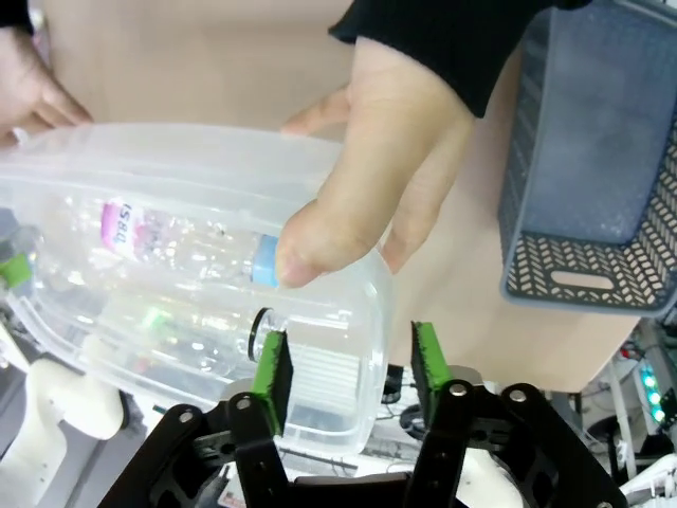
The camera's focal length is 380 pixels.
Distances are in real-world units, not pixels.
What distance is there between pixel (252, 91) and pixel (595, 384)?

90.9 in.

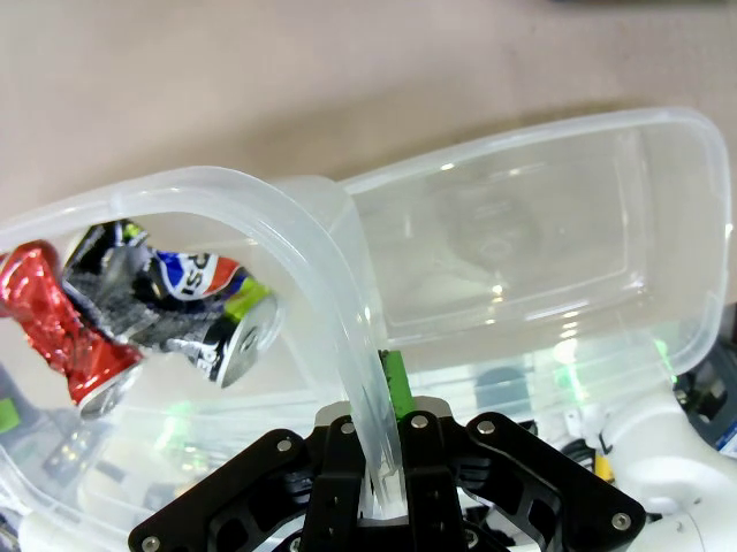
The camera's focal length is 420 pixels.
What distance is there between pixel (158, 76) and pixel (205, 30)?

2.4 in.

